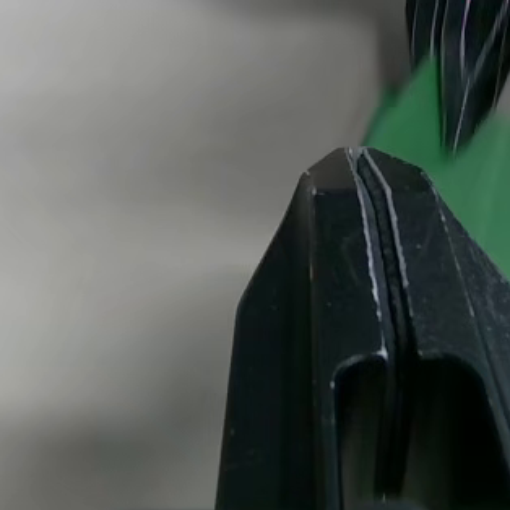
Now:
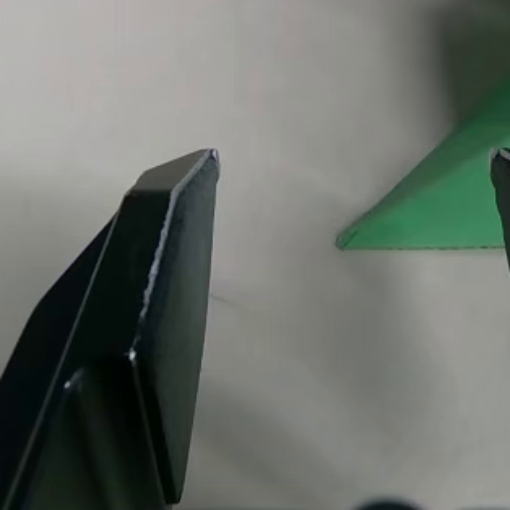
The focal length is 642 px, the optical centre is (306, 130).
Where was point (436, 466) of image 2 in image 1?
out of view
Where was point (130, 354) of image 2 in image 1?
on the gripper
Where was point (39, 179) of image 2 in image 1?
out of view
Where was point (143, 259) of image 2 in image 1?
on the gripper
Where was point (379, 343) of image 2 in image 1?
out of view
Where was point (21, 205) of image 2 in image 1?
out of view
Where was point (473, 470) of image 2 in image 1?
out of view
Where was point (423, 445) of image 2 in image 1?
out of view
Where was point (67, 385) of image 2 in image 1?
on the gripper
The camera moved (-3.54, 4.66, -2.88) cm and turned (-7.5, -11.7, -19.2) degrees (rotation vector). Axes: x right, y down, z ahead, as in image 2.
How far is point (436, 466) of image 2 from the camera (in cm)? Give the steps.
Same point in image 1: out of view, so can't triangulate
Estimated depth ≈ 11.8 cm
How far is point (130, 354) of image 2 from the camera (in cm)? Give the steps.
Same point in image 1: it moves with the camera, so can't triangulate
Estimated depth ≈ 5.8 cm
